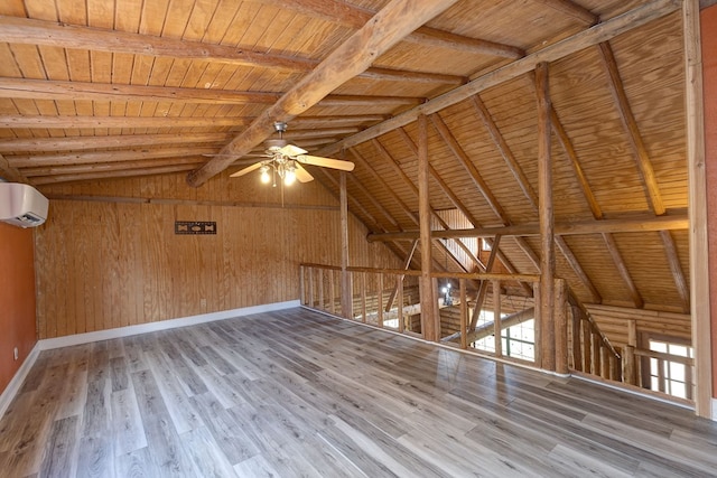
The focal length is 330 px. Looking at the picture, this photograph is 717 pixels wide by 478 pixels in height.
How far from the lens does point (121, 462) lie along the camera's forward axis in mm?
2174

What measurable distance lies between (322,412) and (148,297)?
423 cm

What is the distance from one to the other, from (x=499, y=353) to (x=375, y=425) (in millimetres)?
1928

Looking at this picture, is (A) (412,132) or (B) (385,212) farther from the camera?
(B) (385,212)

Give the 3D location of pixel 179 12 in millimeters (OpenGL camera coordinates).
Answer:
(-1038, 1315, -1913)

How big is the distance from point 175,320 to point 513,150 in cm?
605

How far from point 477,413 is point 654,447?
1.09m

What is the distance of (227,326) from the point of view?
5.63 m

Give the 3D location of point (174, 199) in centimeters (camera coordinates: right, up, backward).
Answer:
(-321, 68, -574)

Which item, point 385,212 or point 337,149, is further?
point 385,212

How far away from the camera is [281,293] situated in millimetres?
6961

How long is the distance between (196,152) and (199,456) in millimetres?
3549

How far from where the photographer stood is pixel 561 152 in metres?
4.24

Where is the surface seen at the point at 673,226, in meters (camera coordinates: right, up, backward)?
(3.99, 0.16, -4.16)

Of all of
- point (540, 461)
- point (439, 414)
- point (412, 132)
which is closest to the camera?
point (540, 461)

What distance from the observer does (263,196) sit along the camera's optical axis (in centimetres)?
677

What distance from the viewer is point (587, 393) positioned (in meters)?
2.86

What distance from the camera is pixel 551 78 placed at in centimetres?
366

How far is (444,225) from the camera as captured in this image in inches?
282

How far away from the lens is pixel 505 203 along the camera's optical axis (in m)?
5.58

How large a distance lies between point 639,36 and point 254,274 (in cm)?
640

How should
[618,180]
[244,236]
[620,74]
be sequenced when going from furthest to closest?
1. [244,236]
2. [618,180]
3. [620,74]

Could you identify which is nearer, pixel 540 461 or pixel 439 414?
pixel 540 461
